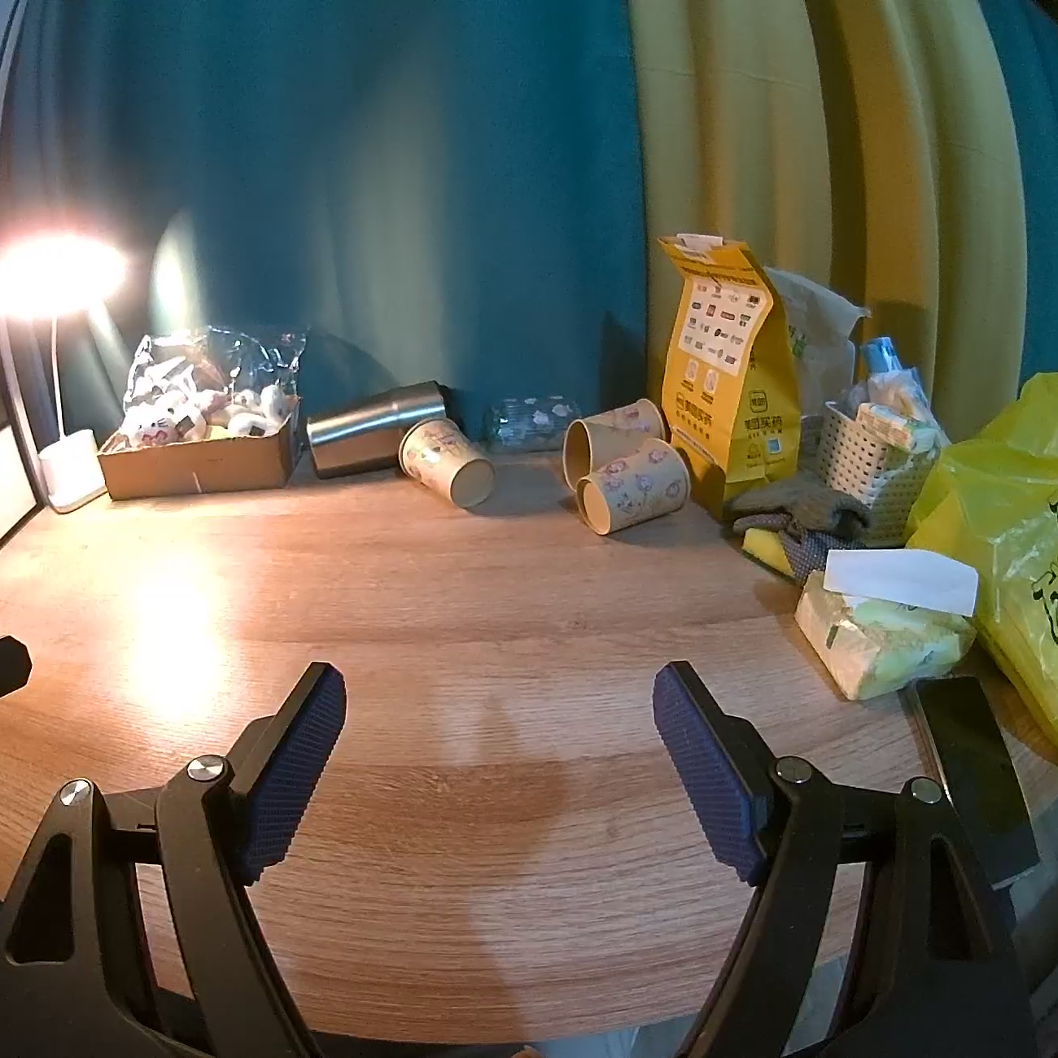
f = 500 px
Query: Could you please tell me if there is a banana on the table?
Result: No, there isn't.
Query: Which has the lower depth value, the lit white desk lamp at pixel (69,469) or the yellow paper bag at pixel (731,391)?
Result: the yellow paper bag
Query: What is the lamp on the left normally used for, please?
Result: Lighting up a desk or table
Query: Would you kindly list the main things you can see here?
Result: There is a lamp, a box of plush toys, a metal tumbler, a glass jar, paper cups, paper and plastic bags, a basket, gloves, a tissue pack and a phone on or around a wooden table, with curtains behind.
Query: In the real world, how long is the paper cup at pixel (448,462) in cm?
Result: 10.5 cm
